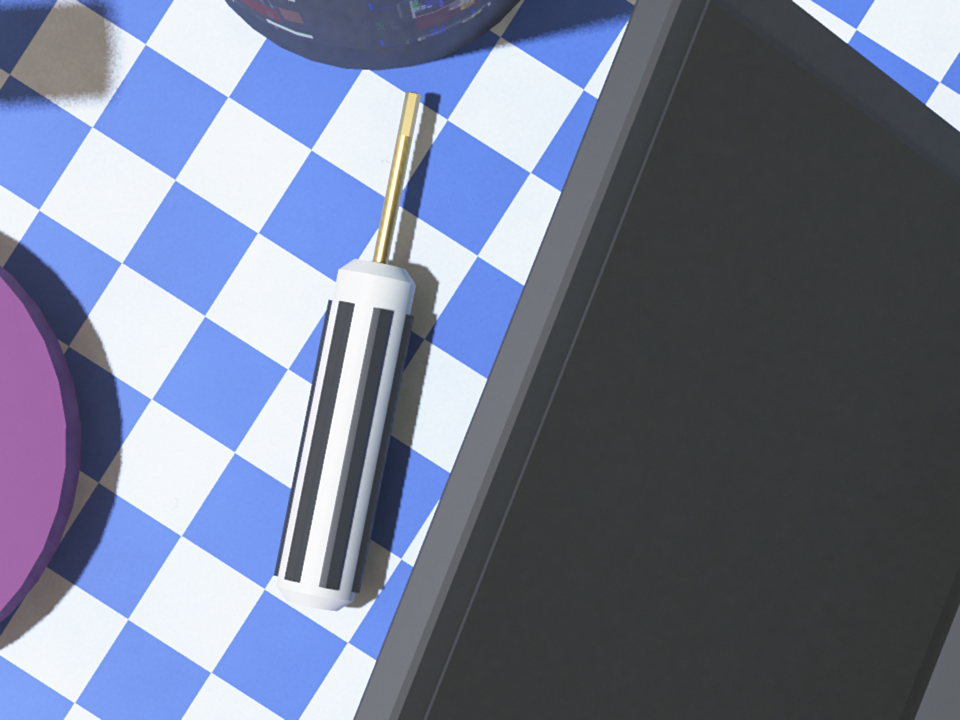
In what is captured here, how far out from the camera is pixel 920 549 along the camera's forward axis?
659 mm

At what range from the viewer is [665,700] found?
58.3 cm

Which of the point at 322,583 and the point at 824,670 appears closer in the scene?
the point at 824,670

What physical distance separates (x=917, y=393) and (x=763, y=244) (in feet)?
0.293

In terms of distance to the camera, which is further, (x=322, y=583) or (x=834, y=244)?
(x=322, y=583)

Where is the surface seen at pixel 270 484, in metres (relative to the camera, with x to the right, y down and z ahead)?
(-0.048, 0.028, 0.703)

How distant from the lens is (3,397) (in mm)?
680

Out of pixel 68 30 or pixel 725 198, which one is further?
pixel 68 30

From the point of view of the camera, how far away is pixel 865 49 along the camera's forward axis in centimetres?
70.4

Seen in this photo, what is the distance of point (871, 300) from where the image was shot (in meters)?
0.602

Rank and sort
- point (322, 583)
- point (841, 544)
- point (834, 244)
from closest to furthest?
point (834, 244) < point (841, 544) < point (322, 583)

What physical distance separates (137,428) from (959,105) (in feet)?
0.662

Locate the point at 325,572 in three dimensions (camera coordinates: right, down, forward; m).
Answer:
(-0.034, 0.047, 0.683)

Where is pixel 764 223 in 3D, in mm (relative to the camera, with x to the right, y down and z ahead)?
(51, -25, 555)

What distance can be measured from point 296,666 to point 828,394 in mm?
163

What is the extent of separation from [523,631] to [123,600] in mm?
194

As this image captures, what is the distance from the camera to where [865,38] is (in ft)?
2.309

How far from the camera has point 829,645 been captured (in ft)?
2.088

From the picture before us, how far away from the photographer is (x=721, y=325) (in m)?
0.554

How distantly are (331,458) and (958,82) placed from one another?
6.58 inches

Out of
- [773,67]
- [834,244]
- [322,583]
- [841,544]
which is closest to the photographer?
[773,67]

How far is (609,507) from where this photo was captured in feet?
1.775

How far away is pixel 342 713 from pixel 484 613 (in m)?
0.191
